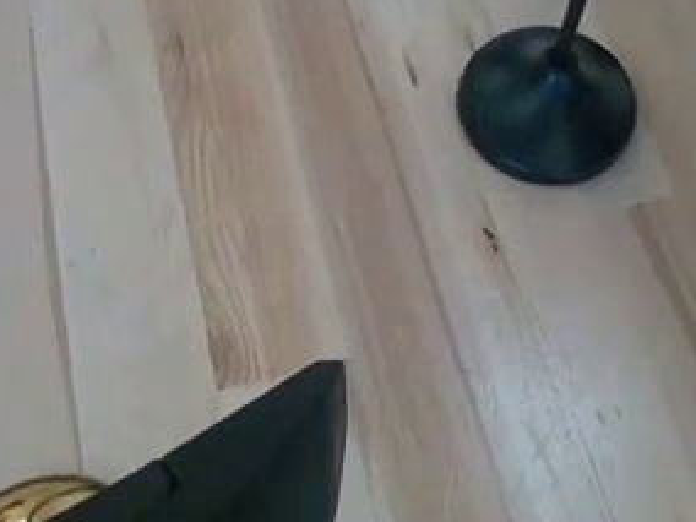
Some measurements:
<question>If I drew a straight line from the point at (13,131) to the point at (542,121), how long would it be?
(A) 19.0 centimeters
(B) 12.3 centimeters</question>
<answer>A</answer>
<question>Measure the straight-line distance from the point at (297,388) to the point at (464,55).
(A) 47.1 centimeters
(B) 23.6 centimeters
(C) 11.9 centimeters</question>
<answer>B</answer>
<question>camera to the point at (464,55) longer than camera to the point at (297,388)?
(A) Yes
(B) No</question>
<answer>A</answer>
